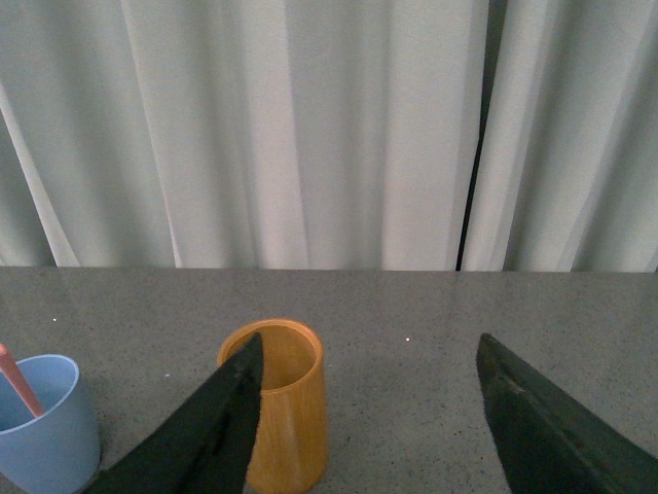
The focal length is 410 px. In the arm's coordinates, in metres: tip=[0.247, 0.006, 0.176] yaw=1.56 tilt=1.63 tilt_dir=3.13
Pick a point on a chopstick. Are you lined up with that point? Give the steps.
Chopstick: pixel (19, 384)
Going straight down, the gripper lands: below the picture
Offset right in the picture: about -0.210 m
Offset up in the picture: about 0.113 m
Picture right, in the arm's axes = (cos(yaw), sin(yaw)) = (cos(1.56), sin(1.56)) = (0.011, 1.000)
Picture up, in the arm's axes = (-sin(yaw), cos(yaw)) = (-1.000, 0.011)
Move = offset right * picture right + offset up * picture up = -0.210 * (0.011, 1.000) + 0.113 * (-1.000, 0.011) = (-0.115, -0.209) m
Goal = tip + move = (0.247, 0.006) + (-0.115, -0.209) = (0.132, -0.203) m
Length of the move = sqrt((-0.115)^2 + (-0.209)^2) = 0.239 m
Lined up (within 0.02 m)? 0.239 >= 0.02, so no
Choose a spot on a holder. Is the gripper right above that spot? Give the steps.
Holder: pixel (283, 413)
Going straight down, the gripper lands: below the picture
Offset right in the picture: about -0.045 m
Offset up in the picture: about 0.128 m
Picture right, in the arm's axes = (cos(yaw), sin(yaw)) = (cos(1.56), sin(1.56)) = (0.011, 1.000)
Picture up, in the arm's axes = (-sin(yaw), cos(yaw)) = (-1.000, 0.011)
Move = offset right * picture right + offset up * picture up = -0.045 * (0.011, 1.000) + 0.128 * (-1.000, 0.011) = (-0.128, -0.044) m
Goal = tip + move = (0.247, 0.006) + (-0.128, -0.044) = (0.119, -0.038) m
Length of the move = sqrt((-0.128)^2 + (-0.044)^2) = 0.135 m
Lined up (within 0.02 m)? 0.135 >= 0.02, so no
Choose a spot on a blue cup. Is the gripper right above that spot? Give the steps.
Blue cup: pixel (41, 437)
Going straight down, the gripper lands: below the picture
Offset right in the picture: about -0.224 m
Offset up in the picture: about 0.124 m
Picture right, in the arm's axes = (cos(yaw), sin(yaw)) = (cos(1.56), sin(1.56)) = (0.011, 1.000)
Picture up, in the arm's axes = (-sin(yaw), cos(yaw)) = (-1.000, 0.011)
Move = offset right * picture right + offset up * picture up = -0.224 * (0.011, 1.000) + 0.124 * (-1.000, 0.011) = (-0.126, -0.223) m
Goal = tip + move = (0.247, 0.006) + (-0.126, -0.223) = (0.121, -0.217) m
Length of the move = sqrt((-0.126)^2 + (-0.223)^2) = 0.256 m
Lined up (within 0.02 m)? 0.256 >= 0.02, so no
